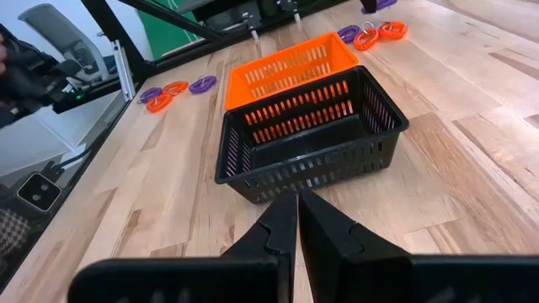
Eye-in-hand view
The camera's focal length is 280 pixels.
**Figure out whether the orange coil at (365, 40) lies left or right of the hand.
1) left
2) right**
2

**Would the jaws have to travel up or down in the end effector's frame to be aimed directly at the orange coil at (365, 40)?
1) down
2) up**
2

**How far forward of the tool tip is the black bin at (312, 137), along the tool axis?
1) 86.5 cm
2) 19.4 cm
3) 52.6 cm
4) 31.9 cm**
2

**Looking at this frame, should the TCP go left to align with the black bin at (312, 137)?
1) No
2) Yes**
1

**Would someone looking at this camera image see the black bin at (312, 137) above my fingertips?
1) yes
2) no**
1

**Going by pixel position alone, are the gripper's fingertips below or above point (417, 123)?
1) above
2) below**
2

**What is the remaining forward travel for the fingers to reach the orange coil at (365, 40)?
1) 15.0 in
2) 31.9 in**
1

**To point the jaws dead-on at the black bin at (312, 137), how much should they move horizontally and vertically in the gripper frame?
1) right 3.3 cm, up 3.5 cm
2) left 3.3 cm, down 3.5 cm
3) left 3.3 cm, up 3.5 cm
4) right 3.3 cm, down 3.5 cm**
4

